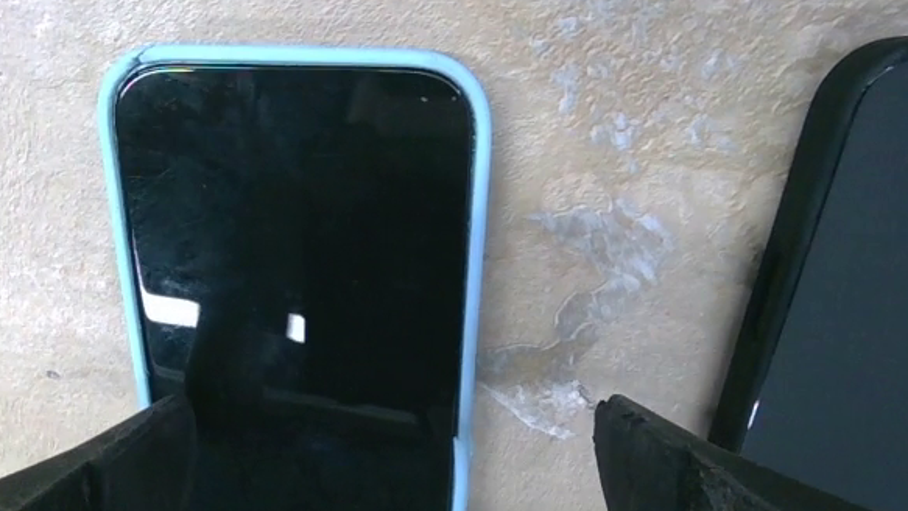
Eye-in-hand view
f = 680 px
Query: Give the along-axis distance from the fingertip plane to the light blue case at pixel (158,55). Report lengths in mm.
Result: 36mm
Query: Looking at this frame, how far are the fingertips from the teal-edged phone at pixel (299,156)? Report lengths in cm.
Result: 5.7cm
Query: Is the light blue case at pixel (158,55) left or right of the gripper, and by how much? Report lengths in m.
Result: 0.043m to the left
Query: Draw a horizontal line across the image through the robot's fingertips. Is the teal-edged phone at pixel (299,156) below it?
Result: no
